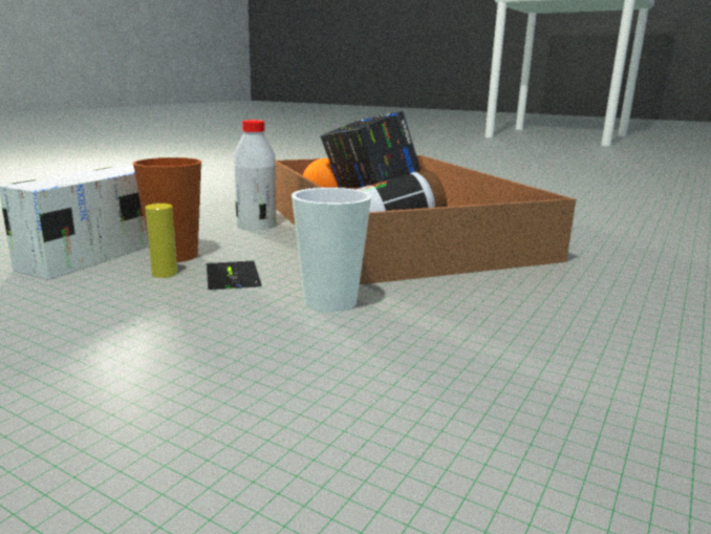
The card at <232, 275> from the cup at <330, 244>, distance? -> The distance is about 15.9 cm.
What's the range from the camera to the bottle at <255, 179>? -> I'd say 76.9 cm.
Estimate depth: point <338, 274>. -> Roughly 51.3 cm.
